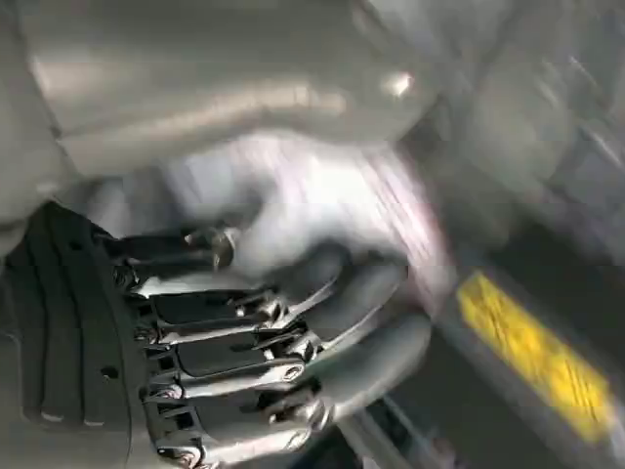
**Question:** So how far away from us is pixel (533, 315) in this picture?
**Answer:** It's roughly 260 mm from the lens.

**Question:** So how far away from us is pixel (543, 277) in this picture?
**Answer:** It's roughly 265 mm from the lens.

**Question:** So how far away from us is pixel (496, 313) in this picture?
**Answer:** It's roughly 268 mm from the lens.

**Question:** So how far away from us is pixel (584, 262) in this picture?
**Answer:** It's roughly 260 mm from the lens.

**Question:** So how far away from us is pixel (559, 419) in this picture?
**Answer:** It's roughly 238 mm from the lens.

